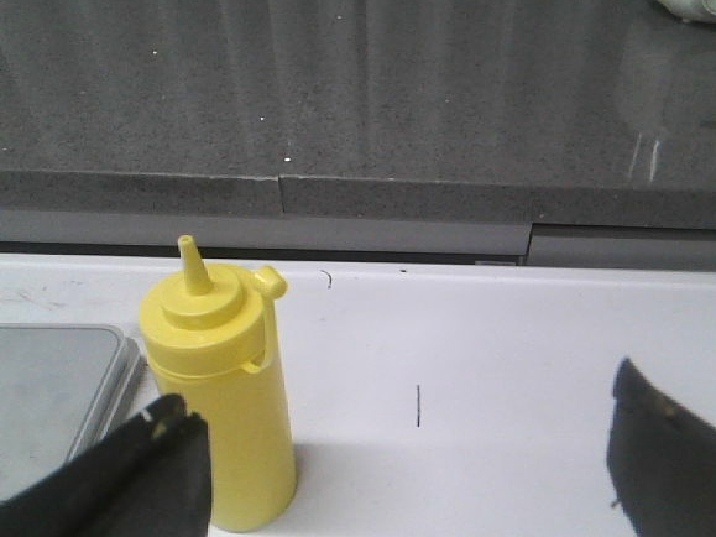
* **the bottle at [207, 318] horizontal side vs hand:** Left
* **tool tip to the bottle at [207, 318] along axis:** 14.9cm
